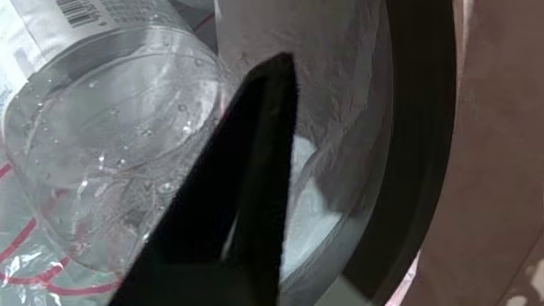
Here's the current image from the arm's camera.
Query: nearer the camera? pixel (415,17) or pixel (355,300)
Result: pixel (415,17)
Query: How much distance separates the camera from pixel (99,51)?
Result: 18.6 cm
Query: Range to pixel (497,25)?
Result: 39.6 cm
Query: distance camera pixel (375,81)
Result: 12.6 cm
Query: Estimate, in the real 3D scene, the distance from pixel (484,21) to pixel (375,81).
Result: 30.6 cm
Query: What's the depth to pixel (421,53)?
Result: 11.2 cm
